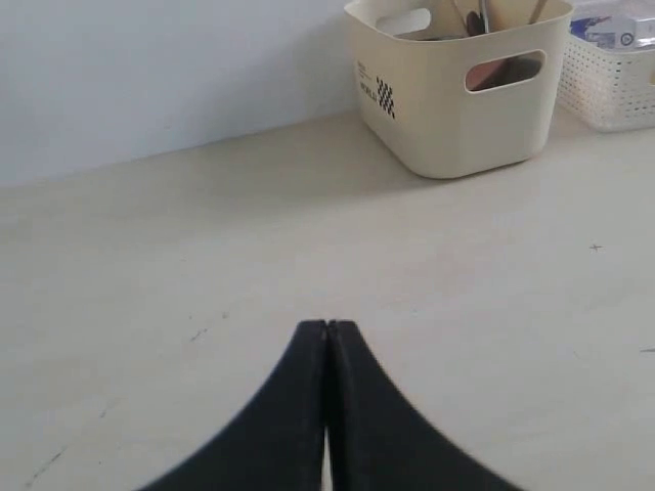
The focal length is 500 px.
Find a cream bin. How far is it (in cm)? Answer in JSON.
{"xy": [461, 122], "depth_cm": 47.2}
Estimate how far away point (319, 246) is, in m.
0.454
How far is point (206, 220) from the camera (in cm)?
51.6
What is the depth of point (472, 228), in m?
0.446
